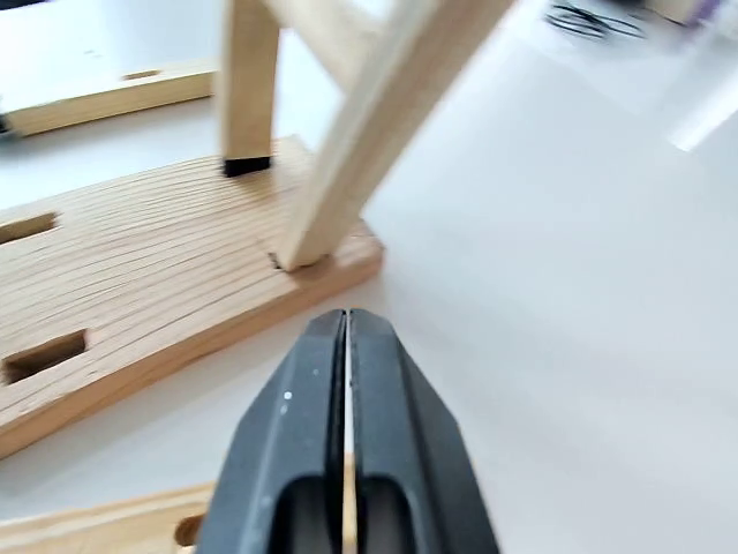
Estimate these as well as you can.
Question: For this image, determine the depth of the surface at [233, 141]. Measure in meters.
Answer: 0.226 m

Question: Compute the norm of the vector from the surface at [162, 253] to the surface at [569, 53]. Measure in meters.
Answer: 0.589 m

Question: What's the z-distance of the surface at [171, 255] from the camera (meters)?
Answer: 0.193 m

Question: Need the farther of the surface at [569, 53] and the surface at [162, 253] from the camera.
Answer: the surface at [569, 53]

Question: How far does the surface at [233, 141] sit from the surface at [171, 255] (meters)?
Answer: 0.087 m

Question: How far from the camera would you say the surface at [211, 187] is (meters)?
Answer: 0.232 m

